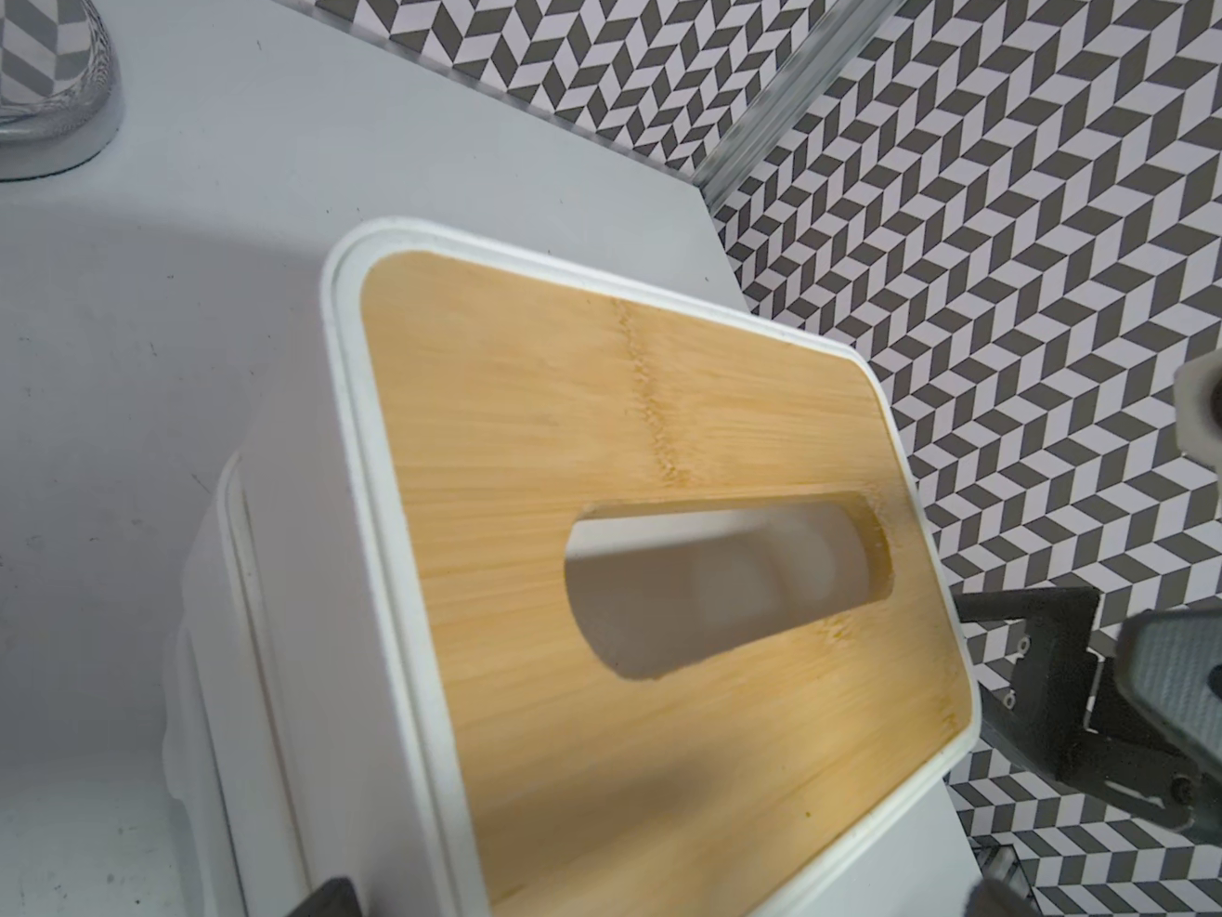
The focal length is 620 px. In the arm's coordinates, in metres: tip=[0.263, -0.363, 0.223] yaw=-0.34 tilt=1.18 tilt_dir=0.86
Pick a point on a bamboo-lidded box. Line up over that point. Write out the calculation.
Bamboo-lidded box: pixel (642, 796)
Where the gripper would land: (618, 884)
Error right in the image ≈ 0.004 m
Error up in the image ≈ 0.012 m
Image right, in the arm's axes = (cos(yaw), sin(yaw)) = (cos(-0.34), sin(-0.34)) = (0.943, -0.333)
Image up, in the arm's axes = (-sin(yaw), cos(yaw)) = (0.333, 0.943)
Move = error right · image right + error up · image up = 0.004 · (0.943, -0.333) + 0.012 · (0.333, 0.943) = (0.008, 0.010) m
Target = tip + move = (0.263, -0.363) + (0.008, 0.010) = (0.271, -0.353) m
Length of the move = √(0.008² + 0.010²) = 0.013 m
Lined up to begin with (within 0.02 m)? 0.013 < 0.02, so yes
